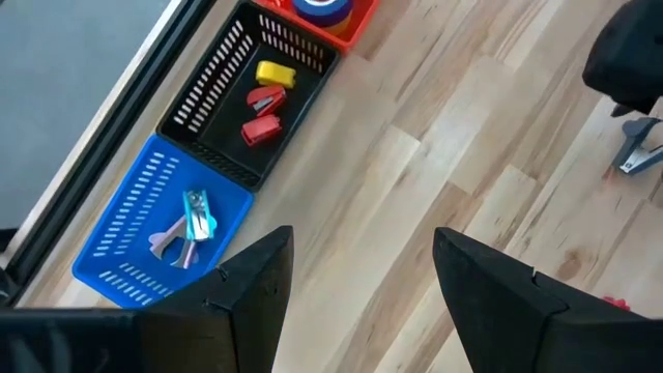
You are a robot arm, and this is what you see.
(1) Which way do you shift the gripper sideways to widen the gap between it and the black basket at 259,36?
Solution: right
(2) Picture-wise, does getting the black basket at 259,36 to the blue basket at 118,267 require moving it down or up?
Solution: down
(3) From the viewpoint of the camera, is the blue basket at 118,267 to the right or left of the black basket at 259,36?
Solution: left
